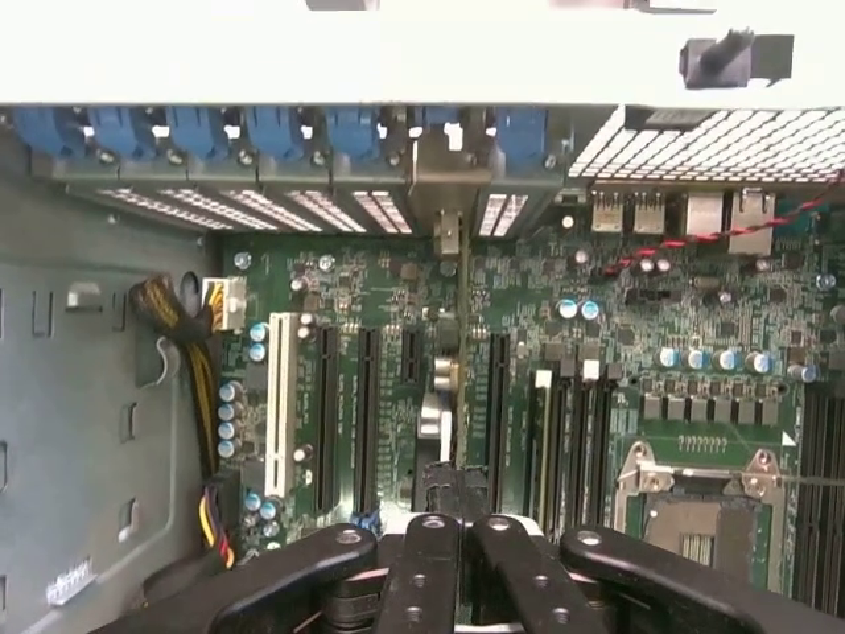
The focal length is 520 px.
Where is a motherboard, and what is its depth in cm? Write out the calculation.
Position in the image: (629, 396)
Edges: (223, 361), (808, 403)
Apparent size = sqrt((808 - 223)^2 + (403 - 361)^2) = 587 px
Physical size: about 27.5 cm
Distance = focal length * physical size / apparent size = 520 * 27.5 / 587 = 24.4 cm
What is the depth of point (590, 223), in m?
0.236
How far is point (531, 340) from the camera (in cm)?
24.4
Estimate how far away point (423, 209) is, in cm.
16.9
